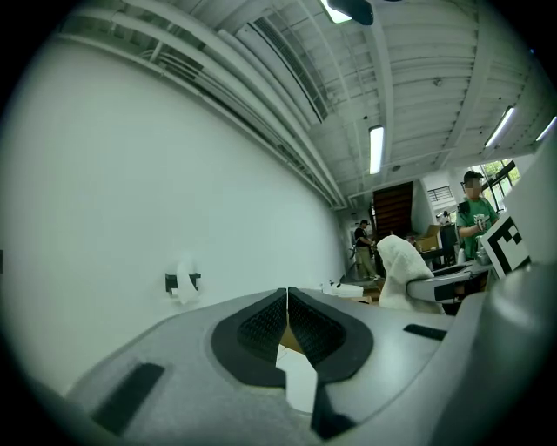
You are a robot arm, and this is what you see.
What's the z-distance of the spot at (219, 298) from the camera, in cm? 73.0 centimetres
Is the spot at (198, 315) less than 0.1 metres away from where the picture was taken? Yes
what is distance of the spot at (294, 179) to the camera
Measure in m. 2.105 metres
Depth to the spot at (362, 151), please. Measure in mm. 2031 millimetres
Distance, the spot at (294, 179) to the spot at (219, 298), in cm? 191.9 centimetres
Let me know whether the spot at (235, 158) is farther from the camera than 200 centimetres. No
